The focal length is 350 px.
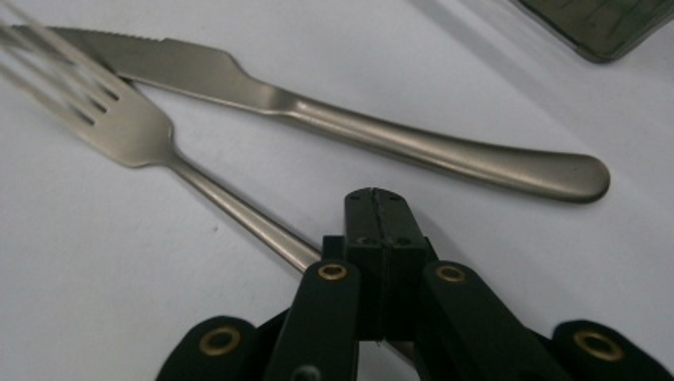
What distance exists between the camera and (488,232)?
0.11 metres

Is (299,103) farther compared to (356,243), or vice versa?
(299,103)

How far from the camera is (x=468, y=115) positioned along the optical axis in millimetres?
122

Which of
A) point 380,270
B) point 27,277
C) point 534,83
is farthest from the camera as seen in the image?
point 534,83

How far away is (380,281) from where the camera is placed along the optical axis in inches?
2.87

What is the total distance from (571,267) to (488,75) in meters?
0.07

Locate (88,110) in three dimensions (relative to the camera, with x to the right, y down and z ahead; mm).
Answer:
(-87, -28, 120)

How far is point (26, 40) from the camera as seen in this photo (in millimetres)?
127

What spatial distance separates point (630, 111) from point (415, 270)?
0.367 feet

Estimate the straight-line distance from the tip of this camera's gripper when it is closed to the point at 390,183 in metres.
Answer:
0.01

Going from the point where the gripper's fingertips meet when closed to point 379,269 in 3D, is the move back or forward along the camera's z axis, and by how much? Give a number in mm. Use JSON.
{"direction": "back", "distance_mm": 40}

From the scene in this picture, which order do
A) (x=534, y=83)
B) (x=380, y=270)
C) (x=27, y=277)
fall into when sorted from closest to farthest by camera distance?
1. (x=380, y=270)
2. (x=27, y=277)
3. (x=534, y=83)

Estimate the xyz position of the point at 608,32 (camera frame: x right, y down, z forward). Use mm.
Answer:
(97, -56, 122)

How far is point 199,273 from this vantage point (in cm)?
10.6

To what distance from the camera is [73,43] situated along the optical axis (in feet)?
0.42

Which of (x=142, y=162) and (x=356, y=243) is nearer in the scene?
(x=356, y=243)

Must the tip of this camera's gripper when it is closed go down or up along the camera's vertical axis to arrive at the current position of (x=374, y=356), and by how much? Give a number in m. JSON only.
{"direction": "down", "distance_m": 0.036}

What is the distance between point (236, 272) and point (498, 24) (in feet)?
0.43

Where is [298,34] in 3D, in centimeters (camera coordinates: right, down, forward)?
(-1.5, -5.9, 13.0)

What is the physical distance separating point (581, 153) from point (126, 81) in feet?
0.53

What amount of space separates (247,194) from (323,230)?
0.03m

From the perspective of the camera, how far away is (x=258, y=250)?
10.8cm

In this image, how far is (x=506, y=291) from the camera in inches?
4.15

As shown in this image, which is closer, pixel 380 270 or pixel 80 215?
pixel 380 270

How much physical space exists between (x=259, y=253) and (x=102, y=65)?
0.298ft

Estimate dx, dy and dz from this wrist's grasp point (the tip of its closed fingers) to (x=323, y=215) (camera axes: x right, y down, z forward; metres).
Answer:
(-0.013, 0.001, -0.001)

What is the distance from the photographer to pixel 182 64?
0.408ft
